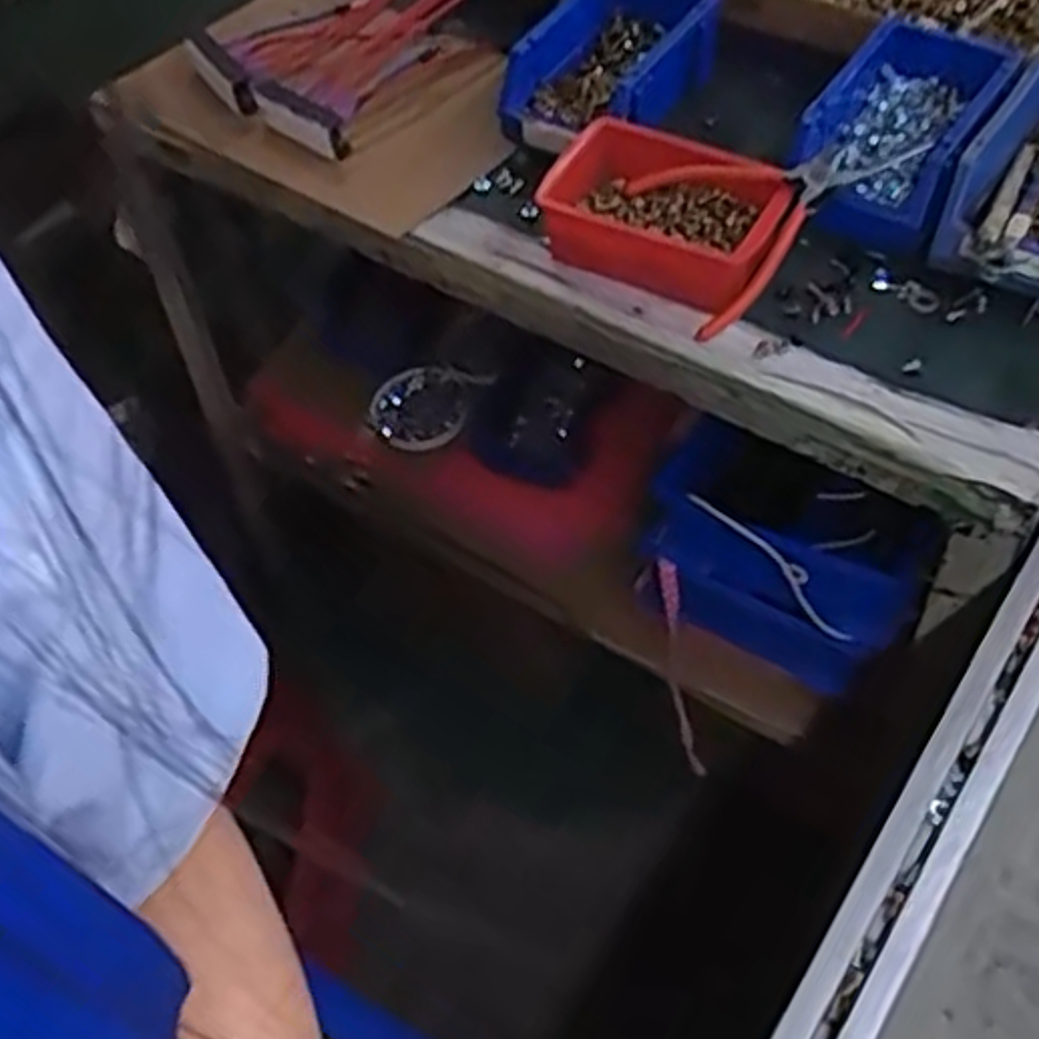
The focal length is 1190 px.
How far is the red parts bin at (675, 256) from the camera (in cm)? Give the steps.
Endpoints: (544, 175), (767, 253)
Real span ≈ 15.6 cm
Span in the image = sqrt((767 - 544)^2 + (253 - 175)^2) = 236 px
Distance from the camera = focal length * real span / span in the image = 1190 * 15.6 / 236 = 78.7 cm
